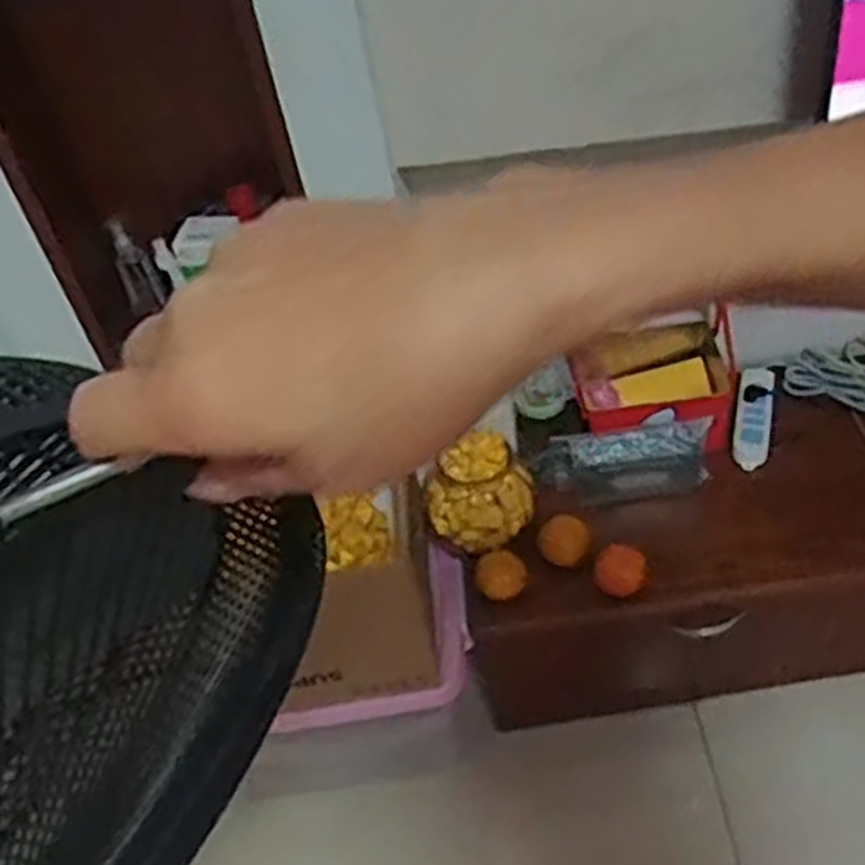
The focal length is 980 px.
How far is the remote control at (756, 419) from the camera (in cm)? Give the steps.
Opposite edges: (760, 367), (748, 472)
Physical size across the view ~ 16.2 cm
Size in pixels = sqrt((760 - 748)**2 + (472 - 367)**2) = 106 px
Depth = focal length * physical size / size in pixels = 980 * 16.2 / 106 = 149.8 cm
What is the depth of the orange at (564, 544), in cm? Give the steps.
Opposite edges: (564, 513), (564, 568)
Physical size across the view ~ 7.4 cm
Size in pixels = 568 - 513 = 55 px
Depth = focal length * physical size / size in pixels = 980 * 7.4 / 55 = 131.9 cm
